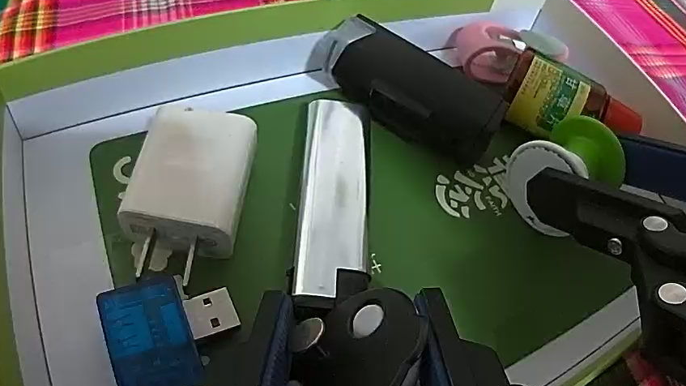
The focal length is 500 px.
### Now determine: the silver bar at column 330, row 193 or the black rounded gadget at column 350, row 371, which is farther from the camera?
the silver bar

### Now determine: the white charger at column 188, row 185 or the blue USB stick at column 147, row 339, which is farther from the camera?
the white charger

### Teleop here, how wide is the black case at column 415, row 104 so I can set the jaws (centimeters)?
3.0 cm

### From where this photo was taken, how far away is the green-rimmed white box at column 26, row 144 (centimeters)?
14.8 cm

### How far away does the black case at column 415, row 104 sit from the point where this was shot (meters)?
0.164 m

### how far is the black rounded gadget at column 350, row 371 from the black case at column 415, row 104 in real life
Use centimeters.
9.4 cm

